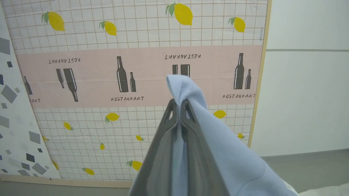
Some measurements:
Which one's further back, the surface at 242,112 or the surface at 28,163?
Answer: The surface at 28,163 is the more distant one.
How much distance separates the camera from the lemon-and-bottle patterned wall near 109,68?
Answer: 0.647 metres from the camera.
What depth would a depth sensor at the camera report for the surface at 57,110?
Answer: The surface at 57,110 sits about 0.715 metres away.
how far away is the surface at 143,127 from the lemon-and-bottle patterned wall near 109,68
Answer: 0.364 metres or so.
